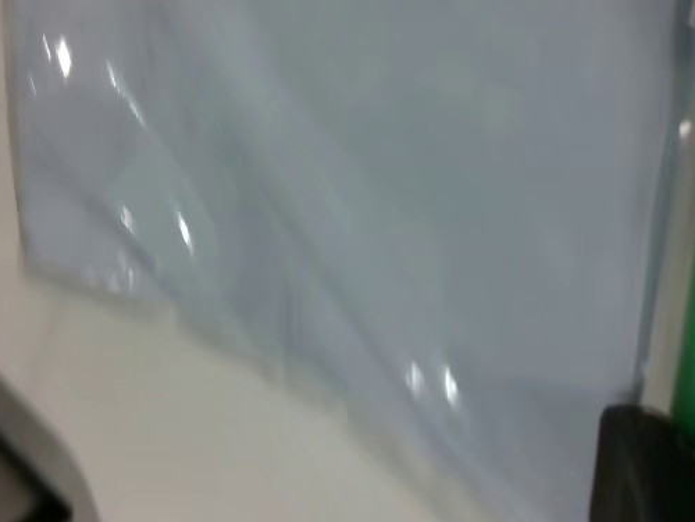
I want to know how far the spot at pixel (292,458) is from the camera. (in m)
0.270 metres
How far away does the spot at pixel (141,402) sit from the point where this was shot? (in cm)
28.4 centimetres
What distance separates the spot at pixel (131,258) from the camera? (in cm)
27.1 centimetres
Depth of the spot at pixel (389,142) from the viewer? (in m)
0.232 metres
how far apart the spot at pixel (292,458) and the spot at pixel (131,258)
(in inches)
3.2 inches
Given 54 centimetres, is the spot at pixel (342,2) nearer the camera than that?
yes
